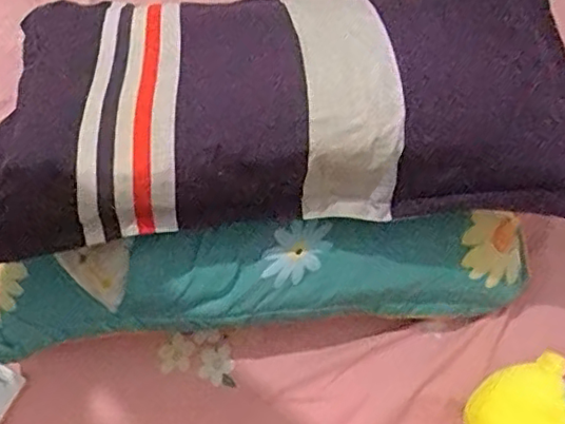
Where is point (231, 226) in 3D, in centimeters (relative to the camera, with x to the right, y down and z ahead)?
(-5.6, 1.6, 69.8)

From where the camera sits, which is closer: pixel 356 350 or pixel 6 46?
pixel 356 350

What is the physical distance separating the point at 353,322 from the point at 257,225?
186 mm

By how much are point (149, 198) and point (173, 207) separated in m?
0.026

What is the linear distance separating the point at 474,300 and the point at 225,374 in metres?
0.322

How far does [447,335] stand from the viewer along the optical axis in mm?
798

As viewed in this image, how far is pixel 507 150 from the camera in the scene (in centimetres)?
69.7

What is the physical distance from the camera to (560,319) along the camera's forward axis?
823 millimetres

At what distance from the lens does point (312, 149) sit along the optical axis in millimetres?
654

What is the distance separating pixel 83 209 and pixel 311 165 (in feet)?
0.771

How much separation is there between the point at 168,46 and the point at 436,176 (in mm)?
338

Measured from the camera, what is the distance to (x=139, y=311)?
0.716 meters

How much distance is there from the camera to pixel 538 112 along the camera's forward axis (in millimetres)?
700

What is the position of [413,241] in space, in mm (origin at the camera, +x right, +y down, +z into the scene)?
(150, 34, 739)

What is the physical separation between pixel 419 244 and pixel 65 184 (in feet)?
1.300

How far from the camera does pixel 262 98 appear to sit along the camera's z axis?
2.254 ft

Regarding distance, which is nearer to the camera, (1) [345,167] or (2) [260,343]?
(1) [345,167]

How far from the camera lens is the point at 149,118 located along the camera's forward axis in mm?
641

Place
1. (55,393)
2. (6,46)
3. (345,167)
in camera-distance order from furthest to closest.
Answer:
(6,46)
(55,393)
(345,167)

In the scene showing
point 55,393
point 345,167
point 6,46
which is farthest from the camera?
point 6,46

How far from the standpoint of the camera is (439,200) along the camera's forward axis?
713 millimetres

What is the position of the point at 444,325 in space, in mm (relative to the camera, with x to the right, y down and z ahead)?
(201, 142, 802)
